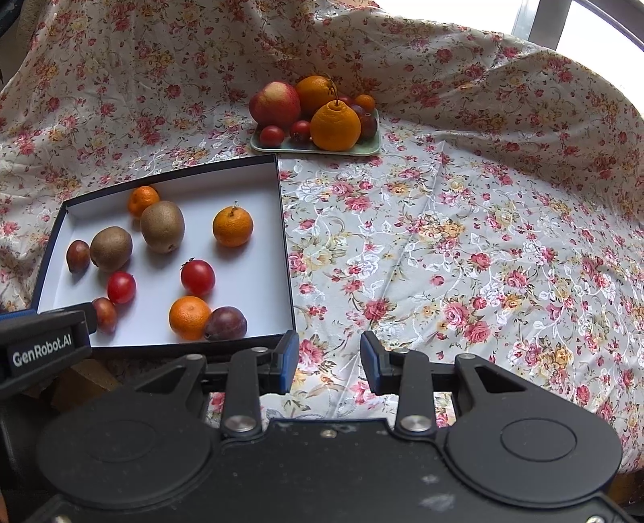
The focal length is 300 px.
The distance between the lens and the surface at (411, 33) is 36.0 cm.
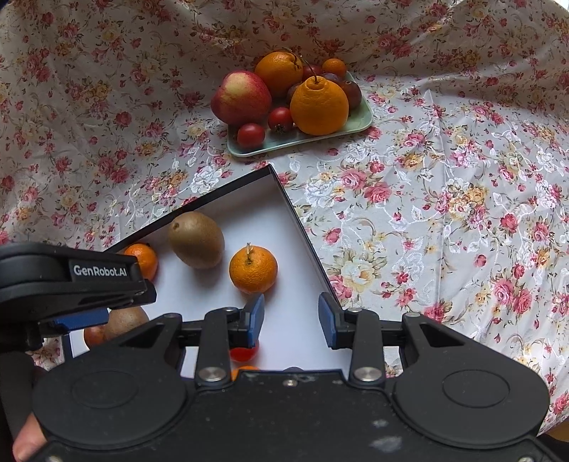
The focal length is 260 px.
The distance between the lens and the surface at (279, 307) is 22.9 cm.
